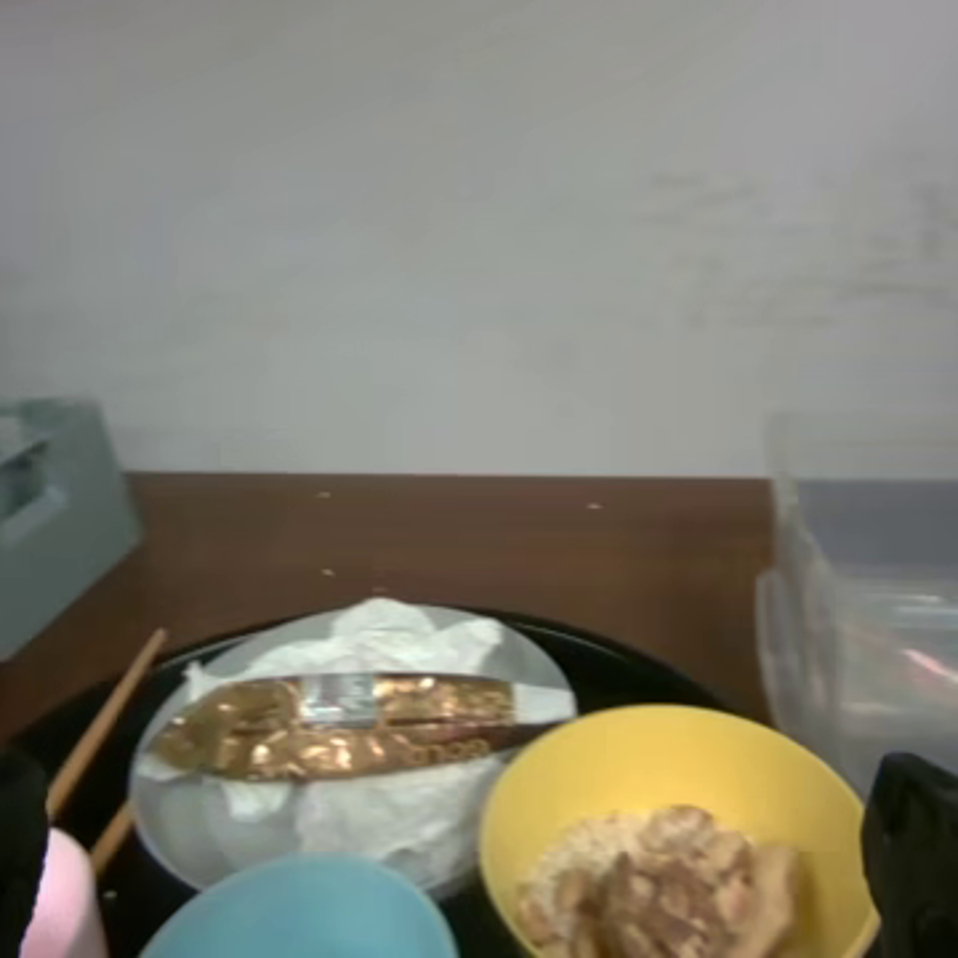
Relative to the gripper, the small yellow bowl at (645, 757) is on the right.
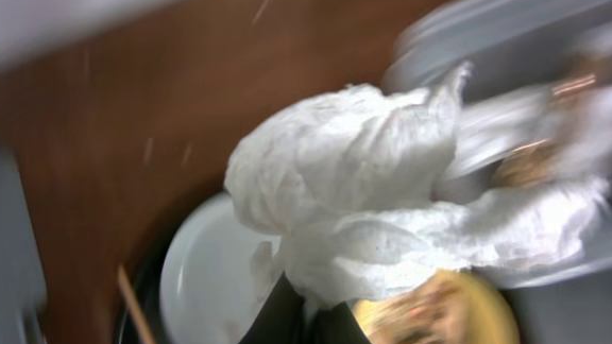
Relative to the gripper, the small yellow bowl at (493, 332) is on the right.
